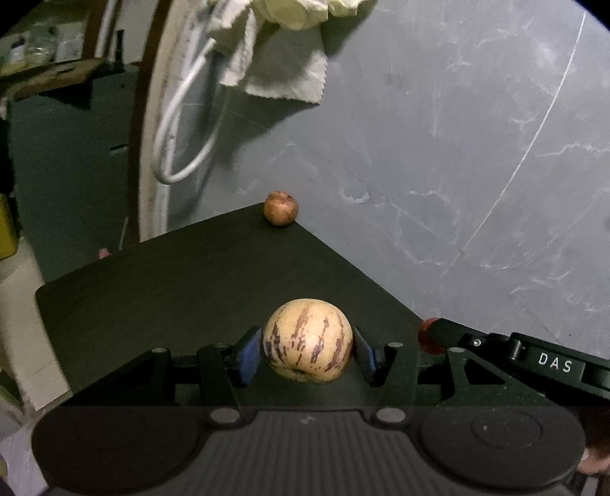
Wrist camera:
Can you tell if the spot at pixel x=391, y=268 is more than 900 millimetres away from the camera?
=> no
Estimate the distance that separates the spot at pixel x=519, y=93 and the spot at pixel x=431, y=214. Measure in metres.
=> 0.240 metres
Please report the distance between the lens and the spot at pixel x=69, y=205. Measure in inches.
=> 28.1 inches
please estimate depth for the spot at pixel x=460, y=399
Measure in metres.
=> 0.064 metres
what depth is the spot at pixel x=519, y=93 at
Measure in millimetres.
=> 254 millimetres
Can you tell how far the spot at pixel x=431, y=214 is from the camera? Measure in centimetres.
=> 40.7 centimetres
